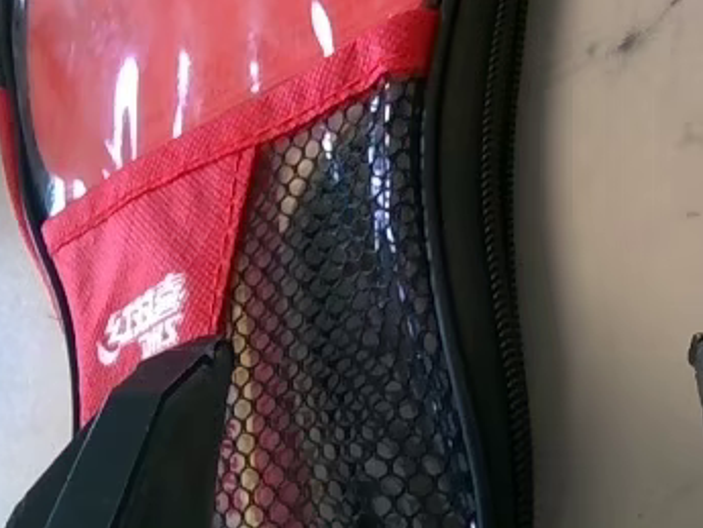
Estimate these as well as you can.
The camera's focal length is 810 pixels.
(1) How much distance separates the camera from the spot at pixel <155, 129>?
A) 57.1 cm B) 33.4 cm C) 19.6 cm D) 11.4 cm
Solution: C
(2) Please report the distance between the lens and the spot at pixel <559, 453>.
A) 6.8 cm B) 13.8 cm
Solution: B
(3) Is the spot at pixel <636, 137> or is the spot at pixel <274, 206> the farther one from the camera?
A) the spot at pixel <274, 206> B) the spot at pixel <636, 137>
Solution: A
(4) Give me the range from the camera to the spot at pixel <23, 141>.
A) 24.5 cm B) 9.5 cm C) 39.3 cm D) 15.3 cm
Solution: A
